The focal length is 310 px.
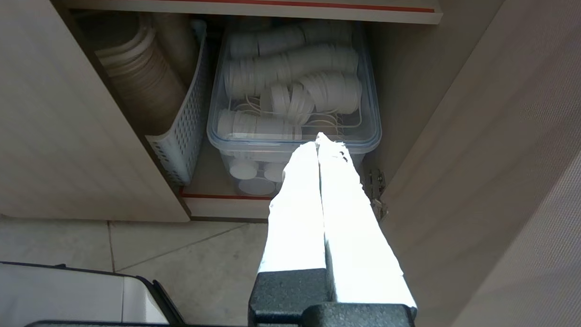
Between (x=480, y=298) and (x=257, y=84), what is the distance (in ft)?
1.685

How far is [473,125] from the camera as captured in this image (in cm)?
30.0

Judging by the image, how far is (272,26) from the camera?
26.79 inches

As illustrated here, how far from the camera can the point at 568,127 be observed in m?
0.198

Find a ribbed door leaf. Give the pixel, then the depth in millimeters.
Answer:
[510,184], 253 millimeters

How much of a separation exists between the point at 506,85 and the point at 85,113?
1.511 feet

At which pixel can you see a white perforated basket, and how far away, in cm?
(179,137), 60.0 cm

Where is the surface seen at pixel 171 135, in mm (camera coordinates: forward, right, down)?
(559, -219, -52)

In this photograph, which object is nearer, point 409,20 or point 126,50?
point 409,20

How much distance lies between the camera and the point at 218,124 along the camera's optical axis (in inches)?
21.26

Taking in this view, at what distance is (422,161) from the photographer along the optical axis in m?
0.420

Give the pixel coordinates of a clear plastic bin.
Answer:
(293, 141)

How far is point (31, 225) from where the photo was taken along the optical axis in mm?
736

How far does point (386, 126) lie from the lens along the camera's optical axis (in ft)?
1.863

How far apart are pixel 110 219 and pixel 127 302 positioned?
1.080ft

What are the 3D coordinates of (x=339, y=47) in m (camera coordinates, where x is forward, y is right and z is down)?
(0.659, 0.106, -0.251)

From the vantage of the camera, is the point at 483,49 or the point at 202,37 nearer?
the point at 483,49

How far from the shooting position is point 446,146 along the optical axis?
1.167 feet

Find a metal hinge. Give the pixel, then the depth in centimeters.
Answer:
(375, 191), 62.1 centimeters

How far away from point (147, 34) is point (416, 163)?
1.543ft
